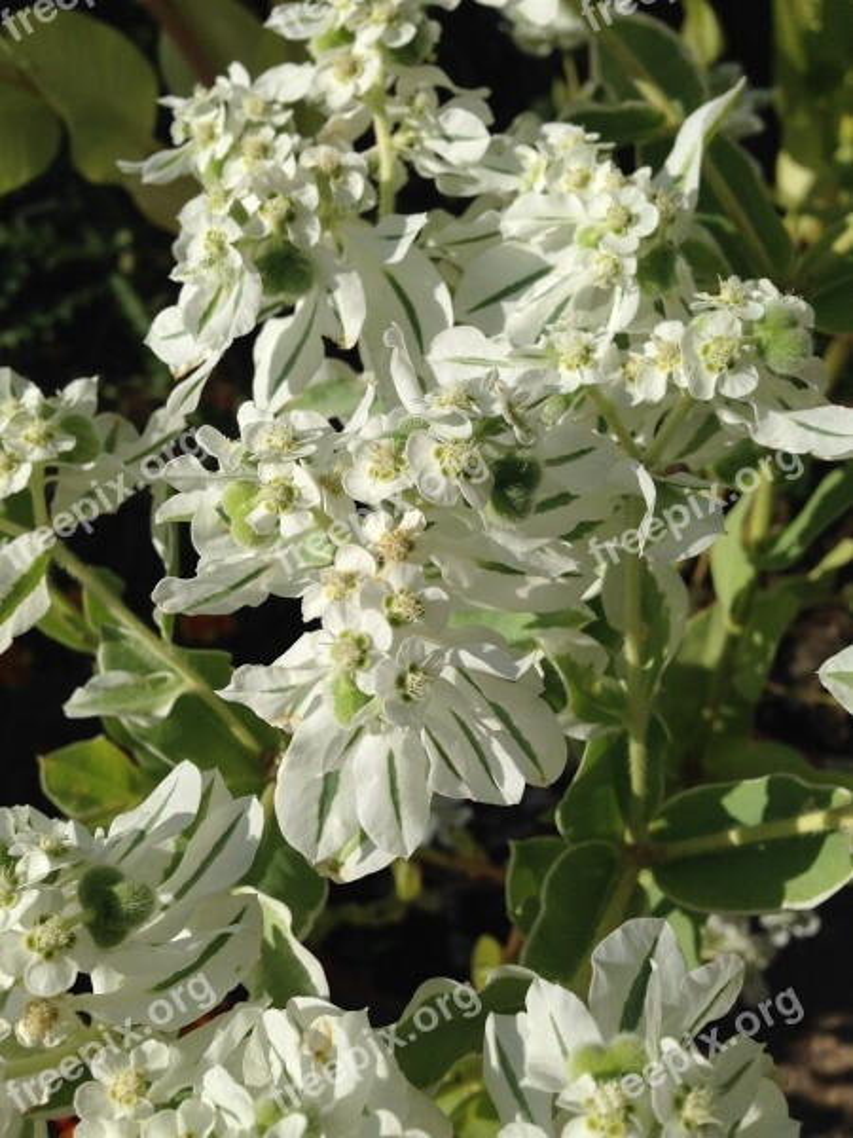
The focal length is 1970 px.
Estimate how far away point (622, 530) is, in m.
0.32
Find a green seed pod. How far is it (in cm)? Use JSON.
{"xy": [609, 1059], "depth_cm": 27.9}
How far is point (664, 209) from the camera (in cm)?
32.0
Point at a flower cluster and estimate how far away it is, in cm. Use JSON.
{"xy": [632, 1053], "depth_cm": 28.0}
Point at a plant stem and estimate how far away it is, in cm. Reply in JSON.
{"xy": [637, 687], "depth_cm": 32.6}
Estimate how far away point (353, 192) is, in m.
0.33
